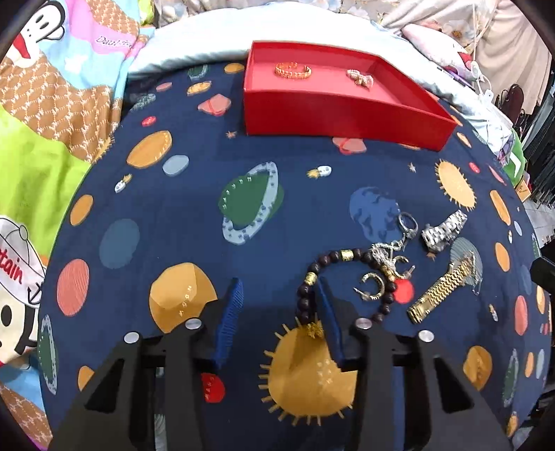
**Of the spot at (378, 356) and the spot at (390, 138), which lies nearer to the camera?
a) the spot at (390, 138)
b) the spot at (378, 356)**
b)

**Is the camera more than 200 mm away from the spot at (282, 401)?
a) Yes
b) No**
b)

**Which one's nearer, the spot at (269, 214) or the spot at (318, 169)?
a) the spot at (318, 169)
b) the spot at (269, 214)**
b)

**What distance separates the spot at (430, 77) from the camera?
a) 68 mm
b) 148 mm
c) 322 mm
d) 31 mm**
c)

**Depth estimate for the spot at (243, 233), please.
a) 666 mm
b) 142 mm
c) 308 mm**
b)

